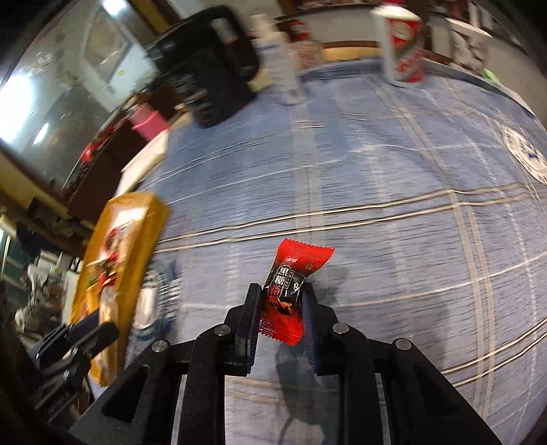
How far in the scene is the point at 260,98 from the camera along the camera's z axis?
0.36 metres

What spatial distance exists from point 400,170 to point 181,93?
40.3 cm

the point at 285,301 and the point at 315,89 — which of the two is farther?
the point at 315,89

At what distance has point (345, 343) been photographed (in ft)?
0.23

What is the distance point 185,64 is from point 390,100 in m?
0.36

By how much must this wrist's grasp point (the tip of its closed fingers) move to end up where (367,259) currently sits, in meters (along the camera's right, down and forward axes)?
(0.074, -0.016, 0.037)

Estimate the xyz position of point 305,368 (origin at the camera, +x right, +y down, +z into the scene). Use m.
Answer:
(0.022, 0.108, 0.145)

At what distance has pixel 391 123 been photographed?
0.22 meters

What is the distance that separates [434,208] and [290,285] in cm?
15.8

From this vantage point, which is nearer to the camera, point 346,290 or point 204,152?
point 346,290

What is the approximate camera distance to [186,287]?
0.22 metres

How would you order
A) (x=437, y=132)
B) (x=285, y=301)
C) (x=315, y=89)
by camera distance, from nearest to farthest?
(x=285, y=301) → (x=437, y=132) → (x=315, y=89)

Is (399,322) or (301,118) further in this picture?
(301,118)

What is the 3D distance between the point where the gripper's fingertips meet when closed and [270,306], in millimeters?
15

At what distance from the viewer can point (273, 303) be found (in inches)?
4.53

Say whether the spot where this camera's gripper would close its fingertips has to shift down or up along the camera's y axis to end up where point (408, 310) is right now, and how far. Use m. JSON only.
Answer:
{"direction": "down", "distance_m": 0.023}

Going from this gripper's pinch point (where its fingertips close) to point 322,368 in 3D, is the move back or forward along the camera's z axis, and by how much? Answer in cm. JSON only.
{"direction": "back", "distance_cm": 6.5}

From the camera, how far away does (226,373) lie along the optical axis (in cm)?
6.7

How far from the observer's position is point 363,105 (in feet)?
0.84

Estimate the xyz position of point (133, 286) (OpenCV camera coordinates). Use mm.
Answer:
(-204, 72, 239)

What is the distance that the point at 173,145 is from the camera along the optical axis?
1.406ft

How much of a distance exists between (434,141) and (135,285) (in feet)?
1.45

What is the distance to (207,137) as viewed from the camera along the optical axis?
368mm

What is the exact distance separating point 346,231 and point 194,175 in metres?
0.26

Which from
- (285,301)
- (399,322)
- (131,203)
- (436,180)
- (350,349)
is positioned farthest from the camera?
(131,203)

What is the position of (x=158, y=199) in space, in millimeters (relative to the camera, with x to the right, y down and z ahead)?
(-179, -53, 274)

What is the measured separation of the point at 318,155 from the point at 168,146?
1.304 ft
